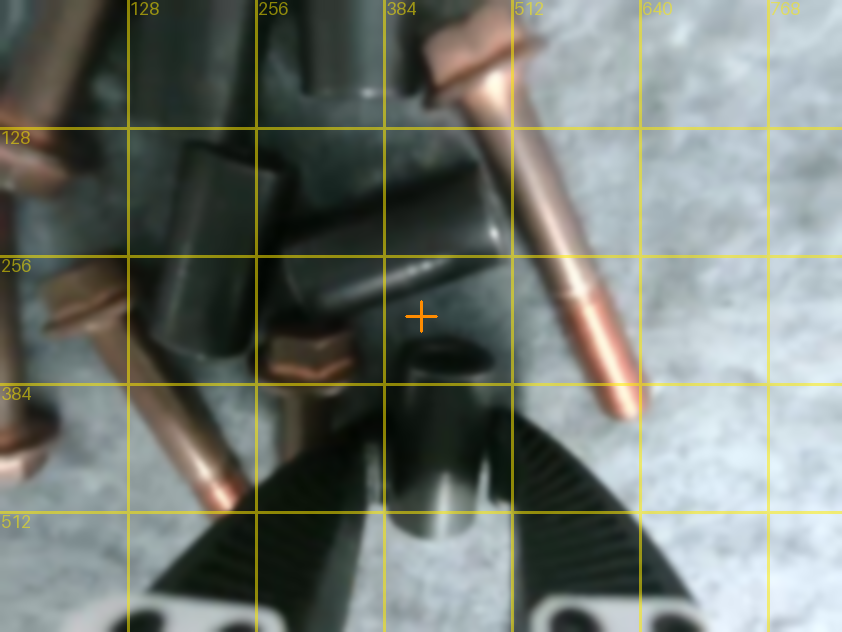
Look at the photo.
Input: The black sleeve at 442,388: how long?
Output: From one end to the other, the black sleeve at 442,388 is roughly 4.2cm.
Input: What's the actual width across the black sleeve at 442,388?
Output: From the image, the width of the black sleeve at 442,388 is estimated at 2.1cm.
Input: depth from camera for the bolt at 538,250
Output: The image puts the bolt at 538,250 at a depth of 11.5cm.
